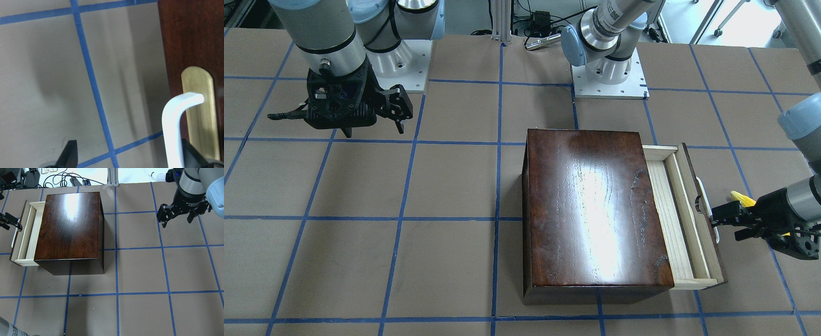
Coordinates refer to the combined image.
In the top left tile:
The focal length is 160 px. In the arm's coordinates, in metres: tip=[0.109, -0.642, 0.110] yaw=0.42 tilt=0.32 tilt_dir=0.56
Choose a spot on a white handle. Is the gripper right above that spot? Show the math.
White handle: pixel (174, 133)
Spot straight below the gripper: (99, 115)
Gap right in the image ≈ 0.028 m
Gap up in the image ≈ 0.020 m, ignoring height (the point only appears below the landing spot because of the viewpoint)
Image right, in the arm's axes = (cos(yaw), sin(yaw)) = (cos(0.42), sin(0.42)) = (0.913, 0.408)
Image up, in the arm's axes = (-sin(yaw), cos(yaw)) = (-0.408, 0.913)
Move = gap right × image right + gap up × image up = 0.028 × (0.913, 0.408) + 0.020 × (-0.408, 0.913) = (0.017, 0.030) m
New position = tip + move = (0.109, -0.642) + (0.017, 0.030) = (0.126, -0.612) m
Length of the move = √(0.017² + 0.030²) = 0.034 m
Lined up (within 0.02 m)? 0.034 ≥ 0.02, so no
